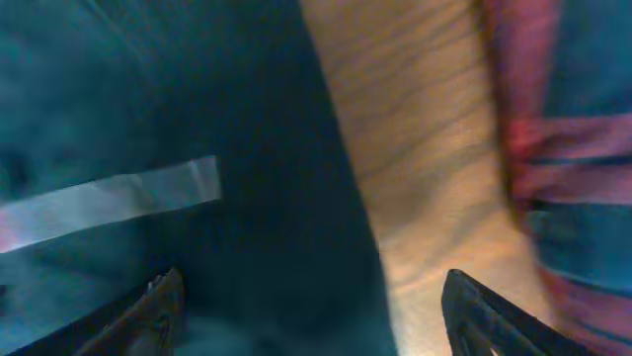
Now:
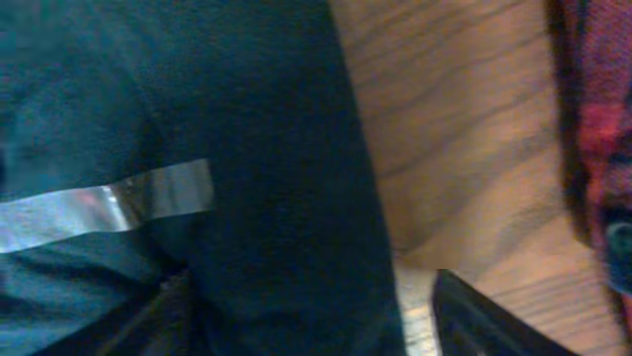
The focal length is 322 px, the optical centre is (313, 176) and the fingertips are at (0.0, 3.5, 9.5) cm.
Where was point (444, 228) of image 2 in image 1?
[409, 221]
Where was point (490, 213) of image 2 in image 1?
[444, 207]
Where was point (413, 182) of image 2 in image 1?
[383, 182]
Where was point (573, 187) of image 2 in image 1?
[507, 185]
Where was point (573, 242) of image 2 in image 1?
[509, 231]
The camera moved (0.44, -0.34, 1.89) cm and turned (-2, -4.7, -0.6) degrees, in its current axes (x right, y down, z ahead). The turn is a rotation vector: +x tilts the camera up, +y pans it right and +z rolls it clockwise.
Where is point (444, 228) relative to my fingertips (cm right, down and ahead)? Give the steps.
Match in image 1: (409, 221)
Lens distortion: small
Without the rotation = (409, 221) rotated by (2, 4.7, 0.6) degrees = (438, 212)
Parallax in y = 212 − 228 = -16 px
Pixels from centre = 212 − 176 = 36 px
Depth = (focal length × move down − pixels from centre × move ahead) / parallax = (322 × (-0.34) − 36 × 1.89) / (-16) = (-109.48 − 68.04) / (-16) = -177.52 / (-16) = 11.1 cm
Right of the camera = (x − centre x) × depth / focal length = (444 − 313) × 11.1 / 322 = 4.5 cm
Down from the camera = (y − centre y) × depth / focal length = (228 − 176) × 11.1 / 322 = 1.8 cm
From the fingertips = (right, down, depth) − fingertips = (4.5, 1.8, 11.1) − (0.0, 3.5, 9.5) = (4.5, -1.7, 1.6) cm
Between the fingers? no
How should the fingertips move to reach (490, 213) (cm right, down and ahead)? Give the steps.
Match in image 1: (444, 207)
Lens distortion: small
Without the rotation = (444, 207) rotated by (2, 4.7, 0.6) degrees = (475, 198)
Parallax in x = 475 − 490 = -15 px
Pixels from centre = 475 − 313 = 162 px
Depth = (focal length × move right − pixels from centre × move ahead) / parallax = (322 × 0.44 − 162 × 1.89) / (-15) = (141.68 − 306.18) / (-15) = -164.5 / (-15) = 11.0 cm
Right of the camera = (x − centre x) × depth / focal length = (490 − 313) × 11.0 / 322 = 6.0 cm
Down from the camera = (y − centre y) × depth / focal length = (213 − 176) × 11.0 / 322 = 1.3 cm
From the fingertips = (right, down, depth) − fingertips = (6.0, 1.3, 11.0) − (0.0, 3.5, 9.5) = (6.0, -2.2, 1.5) cm
Between the fingers? no
